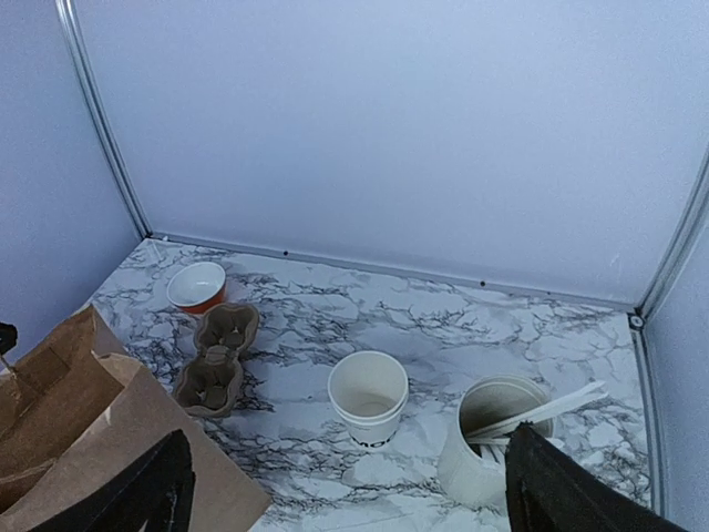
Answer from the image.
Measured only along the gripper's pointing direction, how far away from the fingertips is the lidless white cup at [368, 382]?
Roughly 26.2 cm ahead of the tips.
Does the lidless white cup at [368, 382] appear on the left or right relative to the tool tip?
It's right for the lidless white cup at [368, 382].
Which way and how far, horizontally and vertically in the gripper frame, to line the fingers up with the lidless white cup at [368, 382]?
Move the gripper 2.7 cm to the right and 22.3 cm down.
